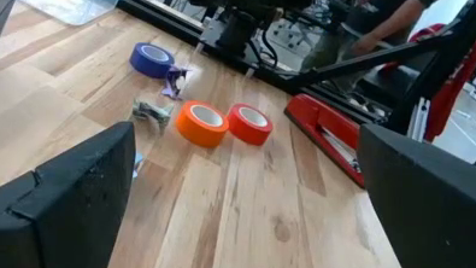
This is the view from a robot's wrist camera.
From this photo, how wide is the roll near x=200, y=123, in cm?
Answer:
about 5.7cm
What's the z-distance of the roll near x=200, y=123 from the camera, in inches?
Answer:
about 18.0in
